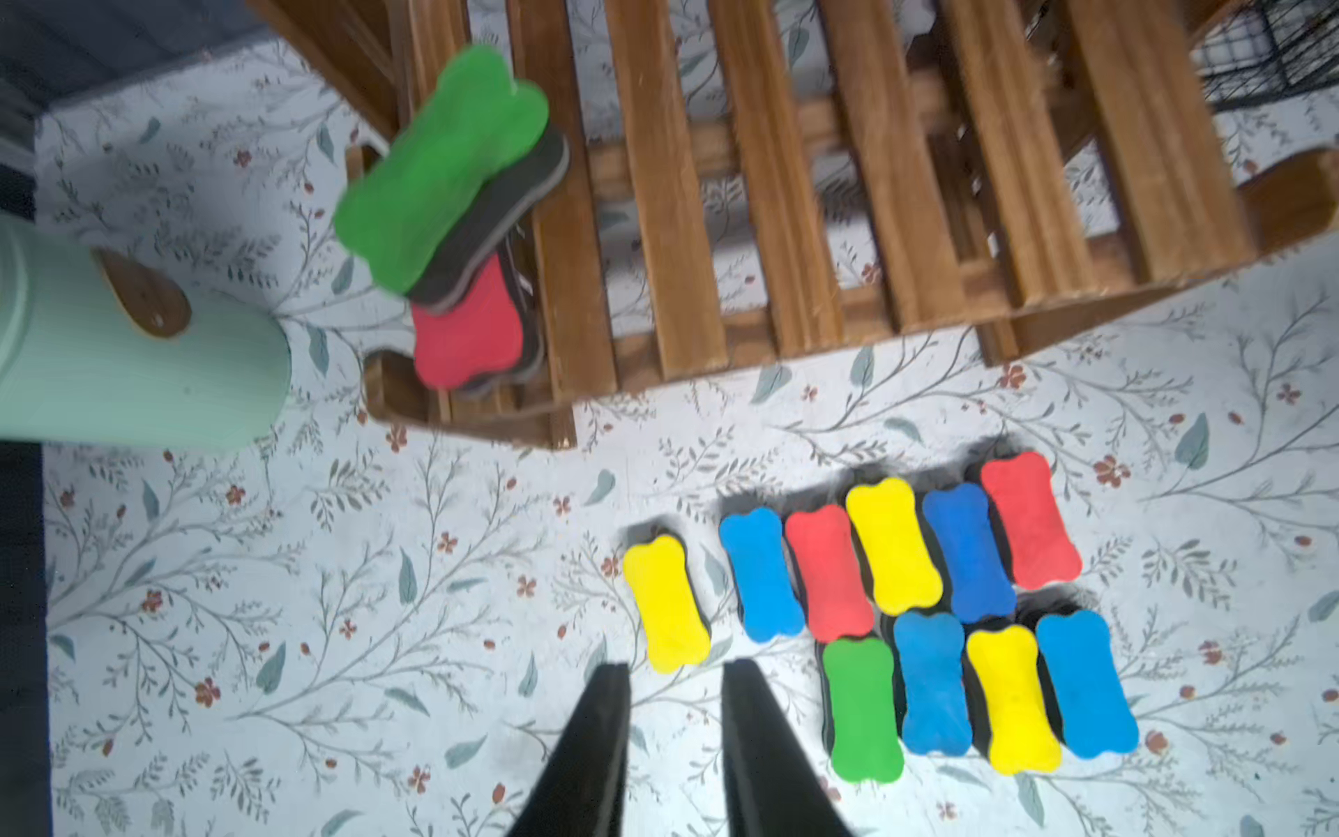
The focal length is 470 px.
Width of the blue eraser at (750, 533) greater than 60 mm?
no
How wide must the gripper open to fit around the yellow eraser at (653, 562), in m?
0.033 m wide.
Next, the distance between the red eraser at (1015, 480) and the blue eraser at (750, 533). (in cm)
The distance is about 15.3 cm.
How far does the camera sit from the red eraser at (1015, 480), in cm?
I'd say 26.7 cm.
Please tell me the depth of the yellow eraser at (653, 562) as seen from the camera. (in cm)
Depth: 28.3 cm.
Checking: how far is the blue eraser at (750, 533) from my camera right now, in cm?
About 28.1 cm.
